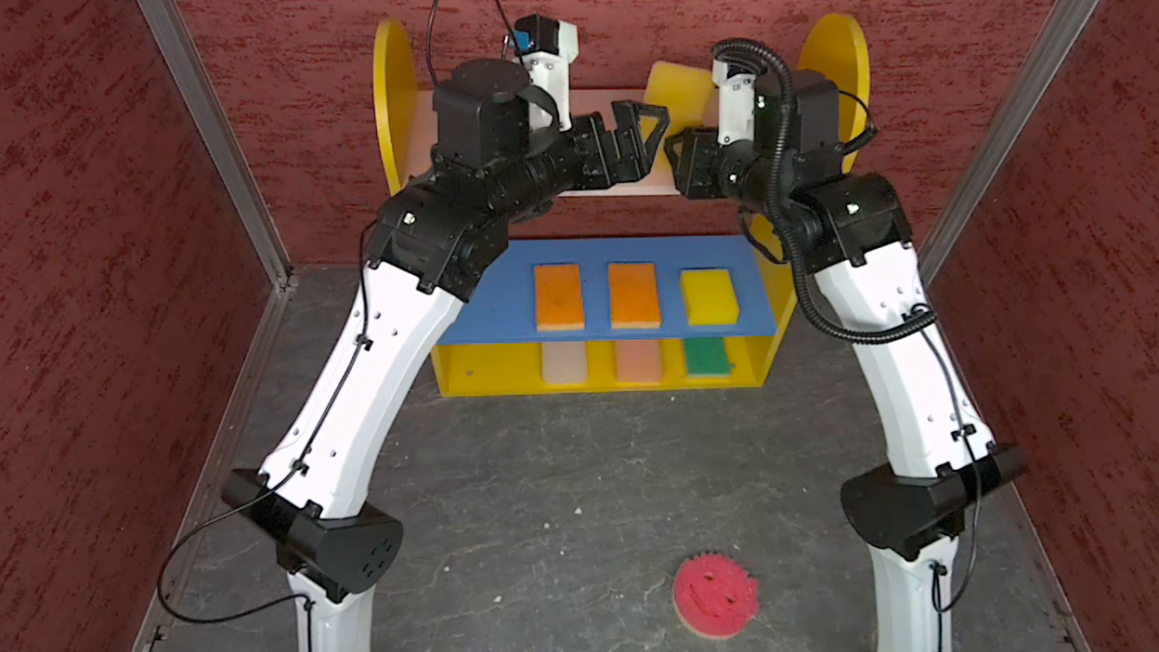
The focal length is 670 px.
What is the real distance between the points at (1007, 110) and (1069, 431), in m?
0.47
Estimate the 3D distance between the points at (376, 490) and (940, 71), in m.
1.01
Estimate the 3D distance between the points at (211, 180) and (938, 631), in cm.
113.4
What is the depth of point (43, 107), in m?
0.71
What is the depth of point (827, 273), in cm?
54.3
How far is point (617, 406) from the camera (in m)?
1.05
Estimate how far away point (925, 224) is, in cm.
120.7
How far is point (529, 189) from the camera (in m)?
0.55
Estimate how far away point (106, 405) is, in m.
0.81
